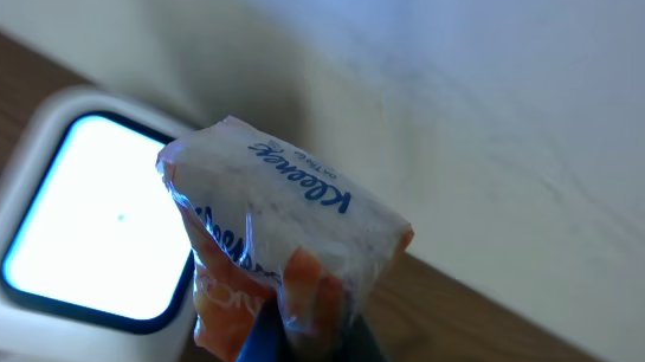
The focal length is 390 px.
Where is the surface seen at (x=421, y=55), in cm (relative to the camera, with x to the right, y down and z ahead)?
(4.0, -5.1, 15.9)

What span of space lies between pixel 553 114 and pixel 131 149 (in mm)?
178

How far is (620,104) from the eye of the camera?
0.528 feet

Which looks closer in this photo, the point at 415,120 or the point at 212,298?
the point at 212,298

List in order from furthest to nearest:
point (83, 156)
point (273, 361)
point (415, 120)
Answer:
point (415, 120) → point (83, 156) → point (273, 361)

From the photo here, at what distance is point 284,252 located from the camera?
72mm

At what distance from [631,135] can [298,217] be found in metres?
0.17

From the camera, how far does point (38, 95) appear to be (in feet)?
0.69

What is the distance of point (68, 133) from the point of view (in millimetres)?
138

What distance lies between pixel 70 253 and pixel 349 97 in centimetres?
13.5

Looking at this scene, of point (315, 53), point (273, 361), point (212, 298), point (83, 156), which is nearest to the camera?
point (273, 361)

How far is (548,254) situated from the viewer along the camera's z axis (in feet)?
0.90

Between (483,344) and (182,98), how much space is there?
0.36m

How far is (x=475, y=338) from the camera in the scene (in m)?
0.38

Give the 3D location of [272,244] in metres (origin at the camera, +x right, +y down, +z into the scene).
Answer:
(-0.010, 0.012, 0.073)

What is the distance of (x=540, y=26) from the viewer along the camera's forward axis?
0.461 feet

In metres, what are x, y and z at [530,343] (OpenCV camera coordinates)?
(0.235, 0.184, 0.441)

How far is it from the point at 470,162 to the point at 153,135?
158mm

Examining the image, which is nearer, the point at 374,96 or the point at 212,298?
the point at 212,298

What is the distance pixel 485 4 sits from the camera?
13.8 cm

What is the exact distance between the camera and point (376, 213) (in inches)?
3.24

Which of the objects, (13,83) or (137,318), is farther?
(13,83)

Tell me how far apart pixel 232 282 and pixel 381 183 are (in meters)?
0.16
